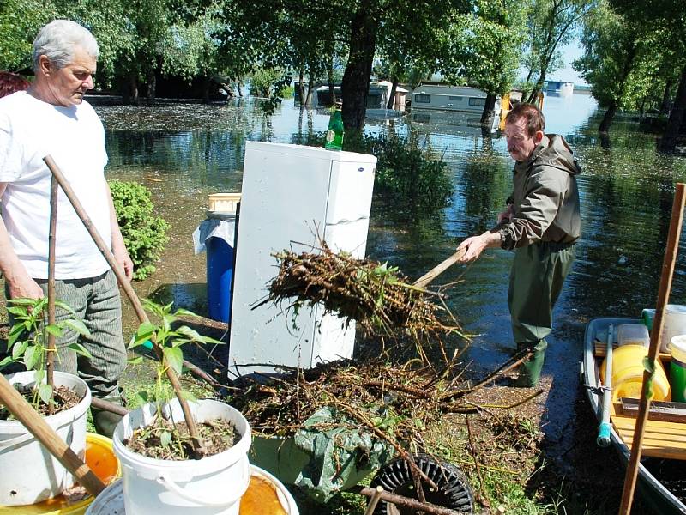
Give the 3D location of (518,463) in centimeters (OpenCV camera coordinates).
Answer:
(109, 128, 380)

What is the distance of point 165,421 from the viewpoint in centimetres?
204

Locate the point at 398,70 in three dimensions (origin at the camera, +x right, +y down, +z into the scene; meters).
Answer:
(1.12, -3.79, 12.37)

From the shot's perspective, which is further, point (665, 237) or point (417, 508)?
point (665, 237)

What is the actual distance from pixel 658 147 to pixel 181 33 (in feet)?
88.3

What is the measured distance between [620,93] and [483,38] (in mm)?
31249

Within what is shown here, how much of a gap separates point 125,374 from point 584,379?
11.1ft

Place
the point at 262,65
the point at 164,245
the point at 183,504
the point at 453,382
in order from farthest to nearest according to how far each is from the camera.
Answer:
the point at 262,65 > the point at 164,245 > the point at 453,382 > the point at 183,504

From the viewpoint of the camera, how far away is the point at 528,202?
4082 millimetres

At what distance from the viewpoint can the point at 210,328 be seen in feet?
18.2

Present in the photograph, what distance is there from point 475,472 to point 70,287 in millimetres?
2387

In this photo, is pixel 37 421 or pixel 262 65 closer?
pixel 37 421

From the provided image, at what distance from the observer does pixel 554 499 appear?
3500 millimetres

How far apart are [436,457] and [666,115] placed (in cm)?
5183

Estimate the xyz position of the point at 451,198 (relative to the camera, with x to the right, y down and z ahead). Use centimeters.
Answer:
(219, -118, 1227)

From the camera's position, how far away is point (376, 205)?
10.9 m

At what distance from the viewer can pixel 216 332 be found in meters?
5.50

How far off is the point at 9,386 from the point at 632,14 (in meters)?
25.3

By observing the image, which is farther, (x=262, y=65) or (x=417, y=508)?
(x=262, y=65)

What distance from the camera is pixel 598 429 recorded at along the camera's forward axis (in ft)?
12.4

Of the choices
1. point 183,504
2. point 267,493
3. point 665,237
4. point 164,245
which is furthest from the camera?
point 665,237

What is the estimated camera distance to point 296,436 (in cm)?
264

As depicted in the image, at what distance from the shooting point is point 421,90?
59.0 m
